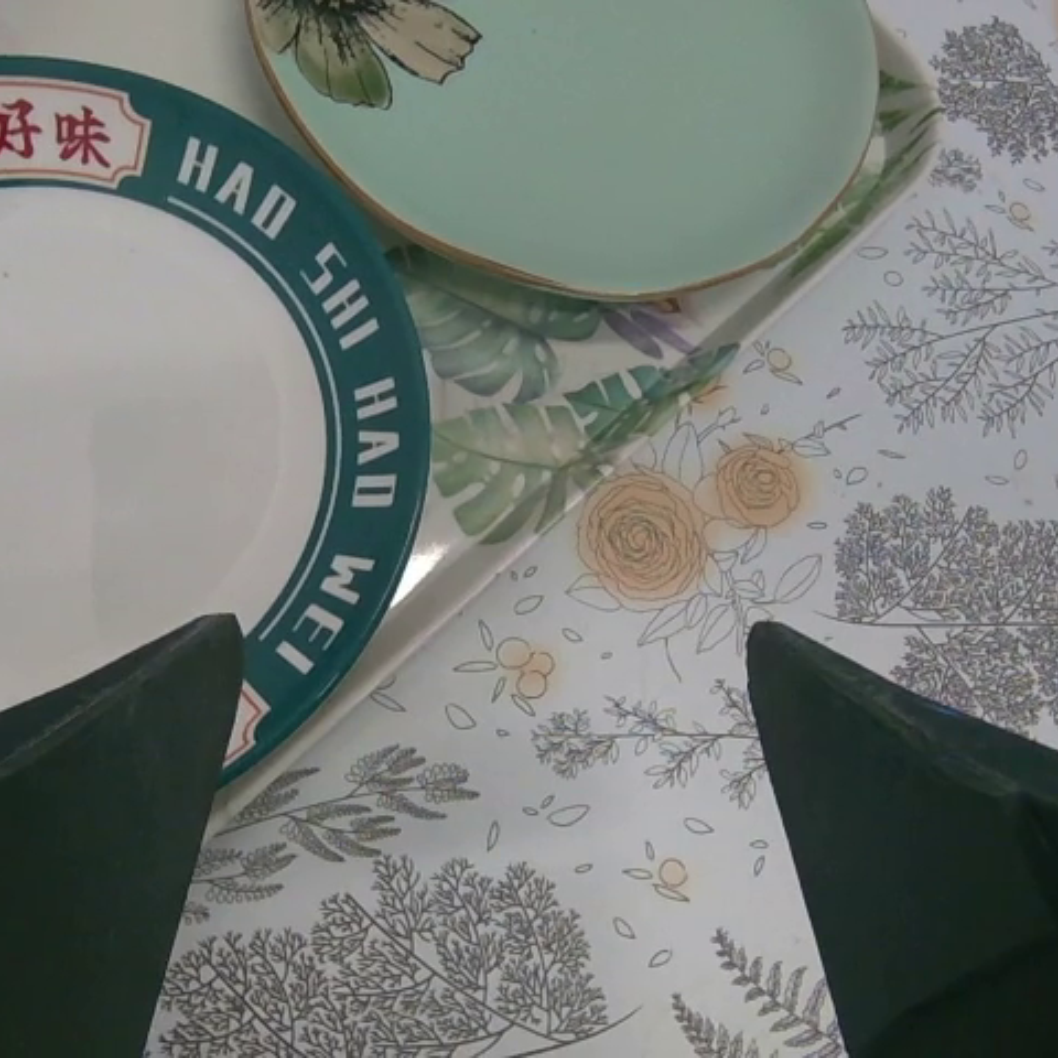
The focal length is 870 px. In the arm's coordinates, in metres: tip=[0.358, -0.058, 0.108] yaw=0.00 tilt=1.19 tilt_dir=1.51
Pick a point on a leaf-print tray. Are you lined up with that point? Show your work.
Leaf-print tray: at (549, 384)
Where the gripper would land if lowered straight down: (441, 700)
Error right in the picture: about 0.028 m
Error up in the picture: about 0.091 m
Picture right, in the arm's axes = (cos(yaw), sin(yaw)) = (cos(0.00), sin(0.00)) = (1.000, 0.000)
Picture up, in the arm's axes = (-sin(yaw), cos(yaw)) = (0.000, 1.000)
Move = error right * picture right + error up * picture up = 0.028 * (1.000, 0.000) + 0.091 * (0.000, 1.000) = (0.028, 0.091) m
Goal = tip + move = (0.358, -0.058) + (0.028, 0.091) = (0.386, 0.033) m
Length of the move = sqrt(0.028^2 + 0.091^2) = 0.095 m
Lined up (within 0.02 m)? 0.095 >= 0.02, so no
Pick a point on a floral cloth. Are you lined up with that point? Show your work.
Floral cloth: at (946, 474)
Where the gripper would land if lowered straight down: (441, 700)
Error right in the picture: about 0.158 m
Error up in the picture: about 0.075 m
Picture right, in the arm's axes = (cos(yaw), sin(yaw)) = (cos(0.00), sin(0.00)) = (1.000, 0.000)
Picture up, in the arm's axes = (-sin(yaw), cos(yaw)) = (0.000, 1.000)
Move = error right * picture right + error up * picture up = 0.158 * (1.000, 0.000) + 0.075 * (0.000, 1.000) = (0.158, 0.075) m
Goal = tip + move = (0.358, -0.058) + (0.158, 0.075) = (0.516, 0.017) m
Length of the move = sqrt(0.158^2 + 0.075^2) = 0.175 m
Lined up (within 0.02 m)? 0.175 >= 0.02, so no
